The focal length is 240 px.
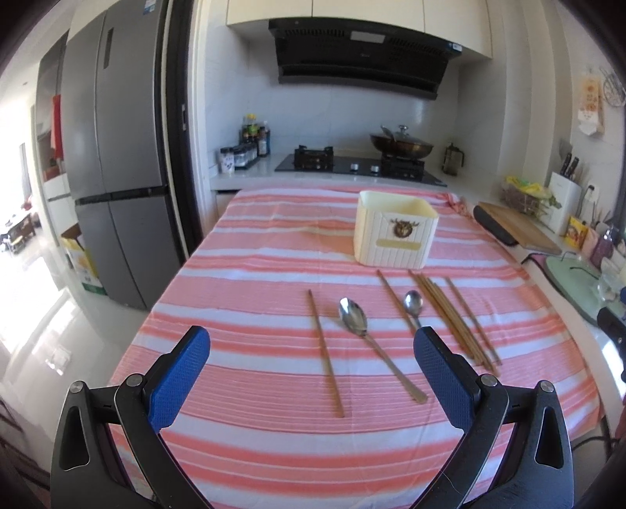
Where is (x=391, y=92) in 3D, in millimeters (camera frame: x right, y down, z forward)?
(459, -958, 1091)

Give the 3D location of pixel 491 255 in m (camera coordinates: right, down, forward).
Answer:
(0.503, -0.012, 0.538)

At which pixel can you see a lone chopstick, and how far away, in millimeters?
(325, 352), 317 millimeters

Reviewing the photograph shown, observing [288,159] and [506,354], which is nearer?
[506,354]

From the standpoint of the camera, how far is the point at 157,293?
115.3cm

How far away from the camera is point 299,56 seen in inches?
34.84

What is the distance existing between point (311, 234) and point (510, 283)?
52.5 cm

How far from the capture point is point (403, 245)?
45.8cm

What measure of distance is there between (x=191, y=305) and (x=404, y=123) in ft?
4.632

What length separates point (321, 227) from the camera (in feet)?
2.073

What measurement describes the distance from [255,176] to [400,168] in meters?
0.652

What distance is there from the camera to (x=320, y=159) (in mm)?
1041

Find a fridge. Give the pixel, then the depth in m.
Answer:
(113, 165), 0.760 m

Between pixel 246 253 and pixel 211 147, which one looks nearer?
pixel 246 253

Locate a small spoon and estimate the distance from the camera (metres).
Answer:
(413,305), 0.380 metres

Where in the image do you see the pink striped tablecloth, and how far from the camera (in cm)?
(250,282), 43.9 cm

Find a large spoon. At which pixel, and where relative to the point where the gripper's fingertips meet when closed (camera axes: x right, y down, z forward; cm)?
[375, 345], offset (9.4, 9.0, 19.6)

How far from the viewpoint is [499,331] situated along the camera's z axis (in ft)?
1.081

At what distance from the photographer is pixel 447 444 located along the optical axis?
0.187 meters

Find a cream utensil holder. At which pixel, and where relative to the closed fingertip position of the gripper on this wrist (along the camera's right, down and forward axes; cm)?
(395, 234), offset (16.3, -8.3, 31.4)

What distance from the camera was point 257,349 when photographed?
1.038 feet

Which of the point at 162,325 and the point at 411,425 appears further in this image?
the point at 162,325

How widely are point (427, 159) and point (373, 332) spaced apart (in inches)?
52.69
